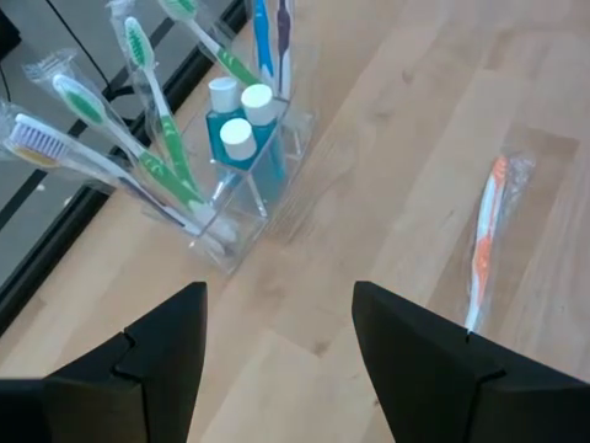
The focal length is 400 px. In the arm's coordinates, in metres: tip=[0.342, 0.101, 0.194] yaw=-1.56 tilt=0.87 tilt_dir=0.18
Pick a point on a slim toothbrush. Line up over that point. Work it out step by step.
Slim toothbrush: at (141, 51)
Going straight down, the gripper lands at: (312, 385)
Offset right in the picture ≈ -0.085 m
Offset up in the picture ≈ 0.187 m
Picture right, in the arm's axes = (cos(yaw), sin(yaw)) = (cos(-1.56), sin(-1.56)) = (0.011, -1.000)
Picture up, in the arm's axes = (-sin(yaw), cos(yaw)) = (1.000, 0.011)
Move = offset right × picture right + offset up × picture up = -0.085 × (0.011, -1.000) + 0.187 × (1.000, 0.011) = (0.186, 0.087) m
Target = tip + move = (0.342, 0.101) + (0.186, 0.087) = (0.528, 0.188) m
Distance to move = √(0.186² + 0.087²) = 0.205 m
Lined up already (within 0.02 m)? 0.205 ≥ 0.02, so no
